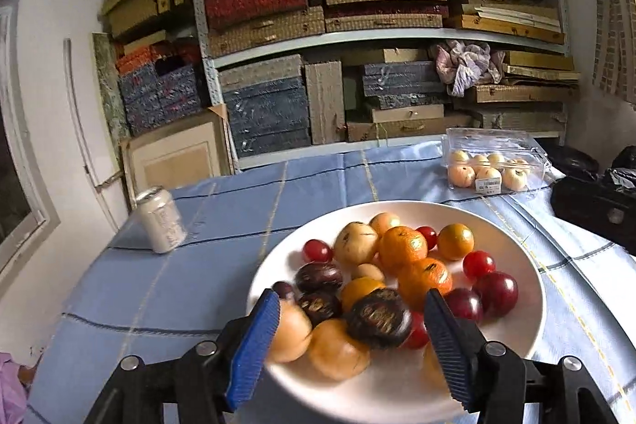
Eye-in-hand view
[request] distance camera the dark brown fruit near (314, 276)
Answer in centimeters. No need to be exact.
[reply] 23 cm.
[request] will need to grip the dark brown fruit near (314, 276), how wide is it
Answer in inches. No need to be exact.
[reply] 1 in.
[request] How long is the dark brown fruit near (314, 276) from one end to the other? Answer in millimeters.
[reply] 41 mm.
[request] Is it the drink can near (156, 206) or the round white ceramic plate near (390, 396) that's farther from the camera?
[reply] The drink can.
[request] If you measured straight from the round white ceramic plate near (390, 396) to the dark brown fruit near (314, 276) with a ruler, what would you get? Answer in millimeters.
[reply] 117 mm.
